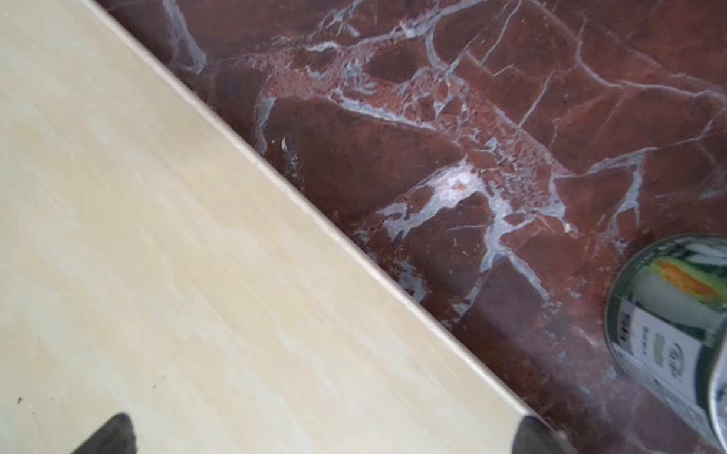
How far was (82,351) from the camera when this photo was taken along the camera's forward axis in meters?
0.213

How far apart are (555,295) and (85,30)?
0.889ft

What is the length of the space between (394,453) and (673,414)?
136 millimetres

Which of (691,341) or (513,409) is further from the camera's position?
(513,409)

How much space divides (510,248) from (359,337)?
0.279 ft

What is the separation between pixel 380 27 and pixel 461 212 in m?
0.093

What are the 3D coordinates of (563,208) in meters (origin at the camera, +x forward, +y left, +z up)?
(0.201, -0.094, 0.009)

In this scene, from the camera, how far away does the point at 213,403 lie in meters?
0.212

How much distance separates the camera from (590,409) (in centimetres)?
21.6

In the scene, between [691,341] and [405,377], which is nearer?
[691,341]

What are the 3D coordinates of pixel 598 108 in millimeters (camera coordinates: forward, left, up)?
(194, -107, 52)

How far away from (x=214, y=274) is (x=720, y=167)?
244 mm

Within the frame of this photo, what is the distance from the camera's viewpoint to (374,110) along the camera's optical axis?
0.642 ft

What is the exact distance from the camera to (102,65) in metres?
0.191

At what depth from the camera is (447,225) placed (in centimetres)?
20.3

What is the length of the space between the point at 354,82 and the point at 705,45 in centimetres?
15.5

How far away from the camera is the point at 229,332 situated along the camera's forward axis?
8.12 inches

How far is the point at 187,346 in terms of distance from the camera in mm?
209

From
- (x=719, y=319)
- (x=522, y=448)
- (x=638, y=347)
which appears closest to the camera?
(x=522, y=448)

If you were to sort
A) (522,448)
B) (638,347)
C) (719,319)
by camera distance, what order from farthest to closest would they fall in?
(638,347), (719,319), (522,448)

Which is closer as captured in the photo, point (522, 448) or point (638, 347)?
point (522, 448)

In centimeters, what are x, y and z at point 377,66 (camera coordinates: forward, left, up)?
(19.2, -0.6, 7.3)

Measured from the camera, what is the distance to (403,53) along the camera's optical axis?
0.191 metres
